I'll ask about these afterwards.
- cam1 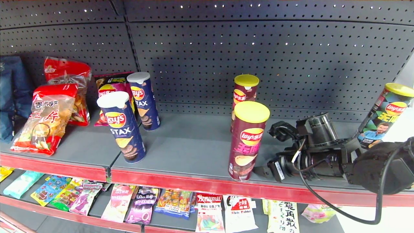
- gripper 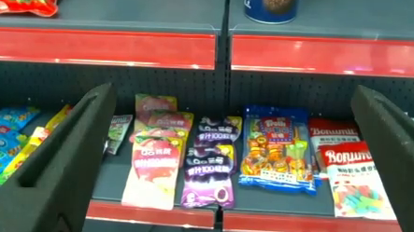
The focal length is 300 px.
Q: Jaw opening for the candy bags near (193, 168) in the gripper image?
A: Around 4.6 in
